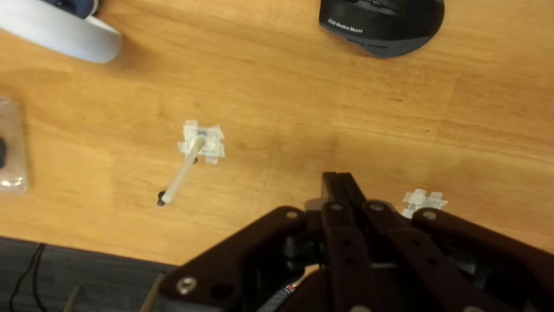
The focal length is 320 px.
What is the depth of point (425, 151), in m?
0.332
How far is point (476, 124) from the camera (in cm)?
31.9
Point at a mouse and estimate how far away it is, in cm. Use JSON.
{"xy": [391, 26], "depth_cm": 25.4}
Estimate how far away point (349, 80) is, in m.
0.304
